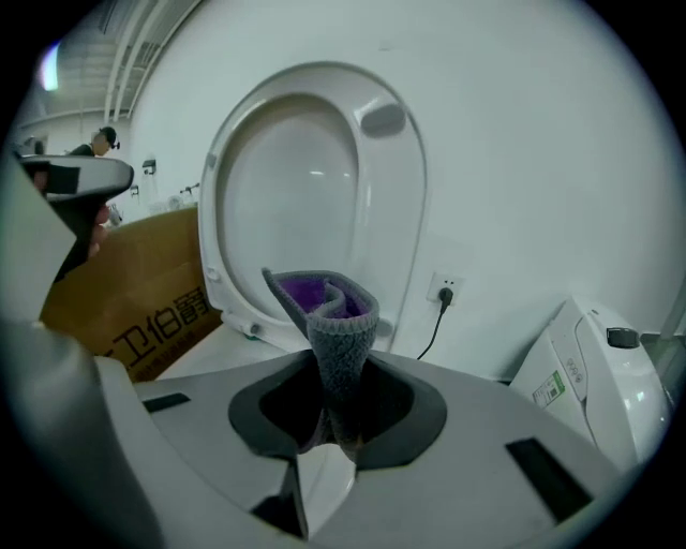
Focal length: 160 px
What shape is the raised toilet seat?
It is an oval ring.
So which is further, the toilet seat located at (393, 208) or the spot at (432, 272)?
spot at (432, 272)
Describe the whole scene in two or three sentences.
A gripper holds a folded grey and purple cloth in front of a white toilet with its seat raised against a white wall. A brown cardboard box with black Chinese characters stands on the left, and a white appliance-like object sits on the right near a wall socket with a black plug. In the background at the upper left, a person in a dark cap is visible under a ceiling with pipes.
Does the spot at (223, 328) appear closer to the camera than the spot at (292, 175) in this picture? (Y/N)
N.
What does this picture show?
It shows a wide-angle view of a gripper holding a grey and purple cloth near an open white toilet.
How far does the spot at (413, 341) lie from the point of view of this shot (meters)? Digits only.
0.461
